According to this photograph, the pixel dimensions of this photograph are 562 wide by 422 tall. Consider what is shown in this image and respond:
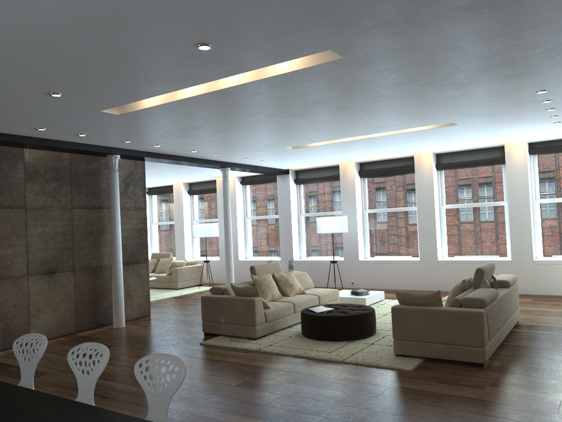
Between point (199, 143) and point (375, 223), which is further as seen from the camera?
point (375, 223)

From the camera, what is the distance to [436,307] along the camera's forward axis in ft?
17.8

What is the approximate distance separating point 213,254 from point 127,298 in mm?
5842

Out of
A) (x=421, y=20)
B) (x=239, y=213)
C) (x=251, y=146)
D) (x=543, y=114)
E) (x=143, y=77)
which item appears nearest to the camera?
(x=421, y=20)

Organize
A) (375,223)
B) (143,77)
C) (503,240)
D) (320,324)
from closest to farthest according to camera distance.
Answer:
1. (143,77)
2. (320,324)
3. (503,240)
4. (375,223)

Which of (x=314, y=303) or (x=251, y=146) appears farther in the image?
(x=251, y=146)

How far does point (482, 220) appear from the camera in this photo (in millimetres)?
10295

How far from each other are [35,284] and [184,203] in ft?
24.9

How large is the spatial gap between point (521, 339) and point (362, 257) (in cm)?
564

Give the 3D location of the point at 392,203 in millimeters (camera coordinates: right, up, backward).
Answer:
(2621, 174, -11421)

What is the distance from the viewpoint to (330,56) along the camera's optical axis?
429 cm

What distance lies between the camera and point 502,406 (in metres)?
4.03

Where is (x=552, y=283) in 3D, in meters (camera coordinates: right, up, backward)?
(5.18, -1.38, -9.28)

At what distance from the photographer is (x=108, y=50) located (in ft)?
12.4

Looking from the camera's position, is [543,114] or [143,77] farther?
[543,114]

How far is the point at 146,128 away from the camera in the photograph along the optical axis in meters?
6.73

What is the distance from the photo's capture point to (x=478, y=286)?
6029 millimetres

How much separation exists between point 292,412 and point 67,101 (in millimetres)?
3857

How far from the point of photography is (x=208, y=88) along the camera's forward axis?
5.08m

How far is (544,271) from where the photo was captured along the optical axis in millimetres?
9354

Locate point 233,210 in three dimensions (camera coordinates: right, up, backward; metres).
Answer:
(-1.33, 0.02, -13.59)

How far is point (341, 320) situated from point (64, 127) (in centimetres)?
445

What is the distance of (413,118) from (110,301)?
18.9 feet
